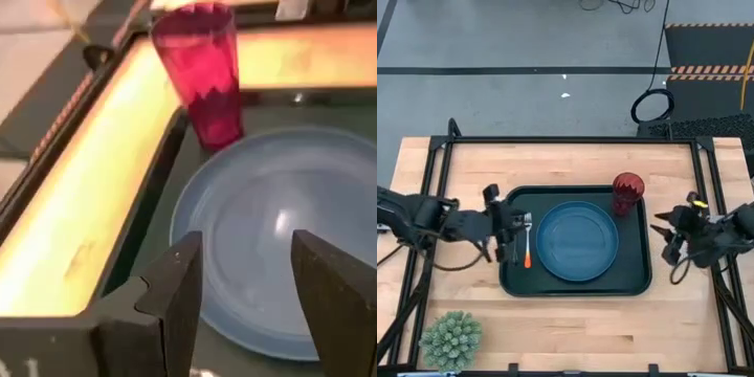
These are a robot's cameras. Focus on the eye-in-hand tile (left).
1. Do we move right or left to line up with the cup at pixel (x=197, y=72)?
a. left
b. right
a
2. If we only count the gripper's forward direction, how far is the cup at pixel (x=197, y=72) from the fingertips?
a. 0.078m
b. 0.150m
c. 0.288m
c
